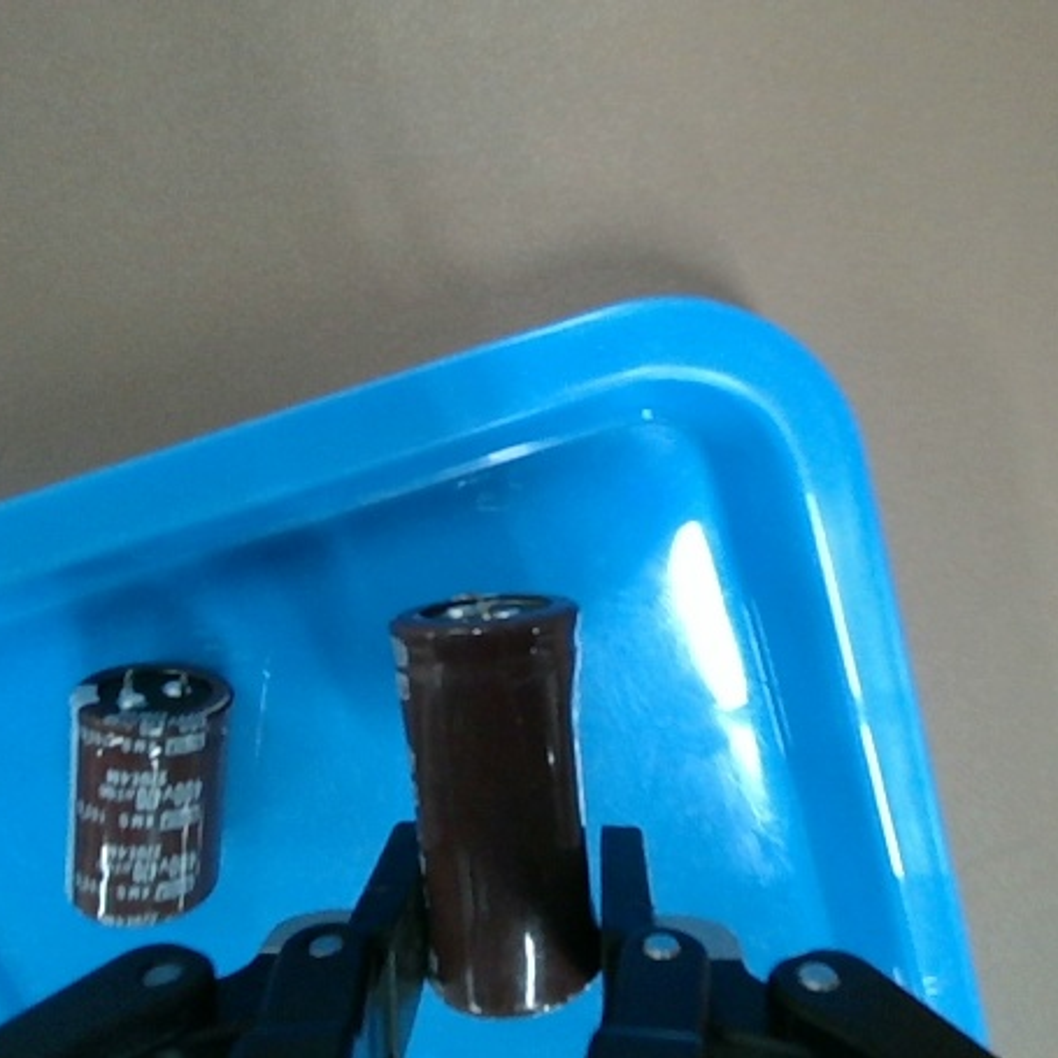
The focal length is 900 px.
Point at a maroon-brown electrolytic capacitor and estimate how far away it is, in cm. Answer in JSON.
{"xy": [484, 663], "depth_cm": 12.9}
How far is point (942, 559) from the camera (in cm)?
20.0
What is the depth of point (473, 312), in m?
0.18
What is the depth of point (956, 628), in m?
0.20
